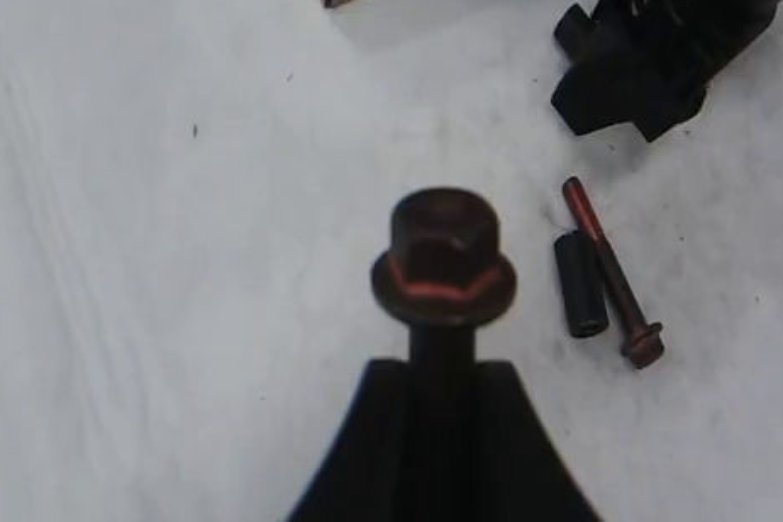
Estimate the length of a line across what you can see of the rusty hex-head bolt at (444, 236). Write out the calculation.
Real span ~ 1.7 cm
Edge pixels: (444, 188), (444, 326)
Span in the image = 326 - 188 = 138 px
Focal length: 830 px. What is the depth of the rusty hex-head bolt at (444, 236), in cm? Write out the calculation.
Distance = focal length * real span / span in the image = 830 * 1.7 / 138 = 10.2 cm
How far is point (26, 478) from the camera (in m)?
0.291
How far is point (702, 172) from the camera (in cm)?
39.7
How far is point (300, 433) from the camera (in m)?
0.314
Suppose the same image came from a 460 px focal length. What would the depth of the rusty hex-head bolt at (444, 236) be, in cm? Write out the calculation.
Distance = focal length * real span / span in the image = 460 * 1.7 / 138 = 5.7 cm
